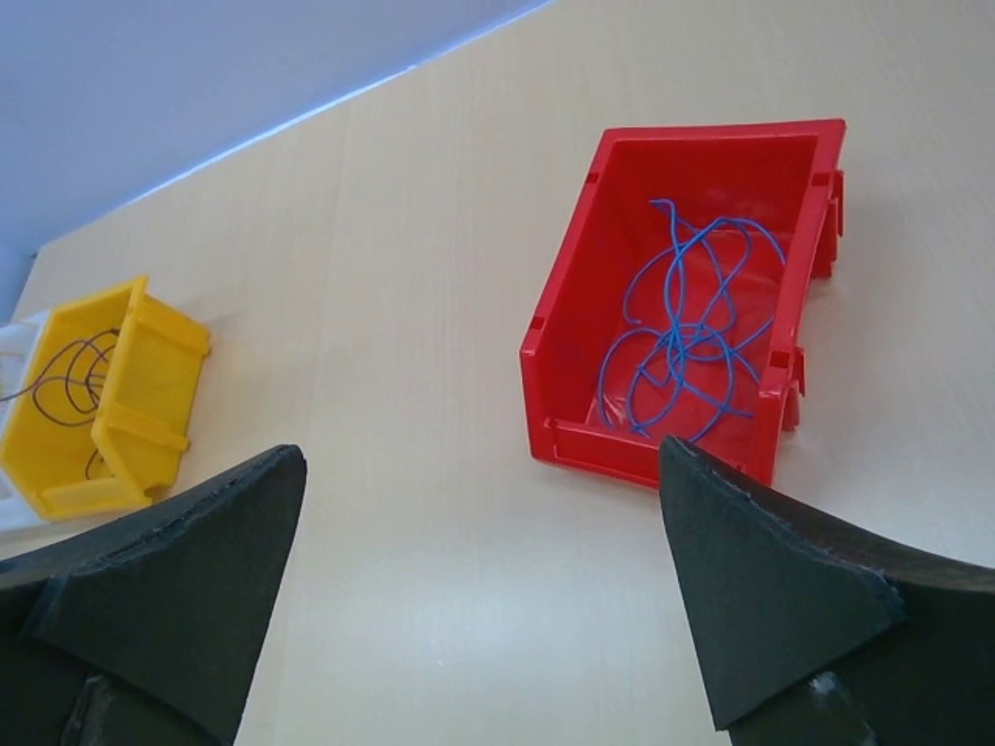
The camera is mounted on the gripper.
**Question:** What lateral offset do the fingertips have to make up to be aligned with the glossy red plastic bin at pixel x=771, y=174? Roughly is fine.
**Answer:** I'd say 14 centimetres to the right.

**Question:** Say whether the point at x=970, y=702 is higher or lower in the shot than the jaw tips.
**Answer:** The point at x=970, y=702 is lower in the shot.

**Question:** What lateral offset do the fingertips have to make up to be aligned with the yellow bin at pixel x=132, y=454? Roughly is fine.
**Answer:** I'd say 26 centimetres to the left.

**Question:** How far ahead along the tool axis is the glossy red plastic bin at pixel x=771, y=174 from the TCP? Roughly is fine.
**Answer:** Looks like 19 centimetres.

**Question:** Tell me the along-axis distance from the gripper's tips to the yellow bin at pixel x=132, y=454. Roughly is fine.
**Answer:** Estimated 16 centimetres.

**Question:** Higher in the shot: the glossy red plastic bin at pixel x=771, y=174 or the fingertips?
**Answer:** In the shot, the glossy red plastic bin at pixel x=771, y=174 appears higher than the fingertips.

